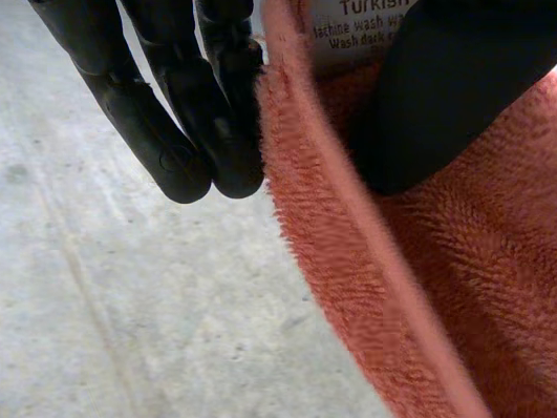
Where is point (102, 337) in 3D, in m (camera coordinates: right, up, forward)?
(-0.137, -0.100, 0.321)

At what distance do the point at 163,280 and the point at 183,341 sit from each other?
55mm

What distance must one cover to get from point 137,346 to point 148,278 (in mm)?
56

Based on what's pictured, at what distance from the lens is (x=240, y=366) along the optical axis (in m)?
0.324

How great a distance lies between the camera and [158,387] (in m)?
0.307

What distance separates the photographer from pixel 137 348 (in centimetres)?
32.0

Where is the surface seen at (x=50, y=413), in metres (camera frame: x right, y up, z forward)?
(-0.158, -0.142, 0.288)

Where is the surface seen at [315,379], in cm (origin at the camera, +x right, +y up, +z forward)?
(2.9, -13.5, 32.6)

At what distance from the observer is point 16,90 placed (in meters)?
0.444

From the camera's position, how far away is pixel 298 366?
330 mm

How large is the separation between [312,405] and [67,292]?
0.214 metres

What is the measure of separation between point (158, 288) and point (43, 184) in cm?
15.5

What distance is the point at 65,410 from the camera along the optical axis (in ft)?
0.953

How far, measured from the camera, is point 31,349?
309 millimetres

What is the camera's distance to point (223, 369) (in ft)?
1.052

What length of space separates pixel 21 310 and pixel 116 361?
0.087 meters

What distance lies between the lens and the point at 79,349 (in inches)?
12.36

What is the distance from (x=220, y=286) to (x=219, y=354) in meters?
0.057
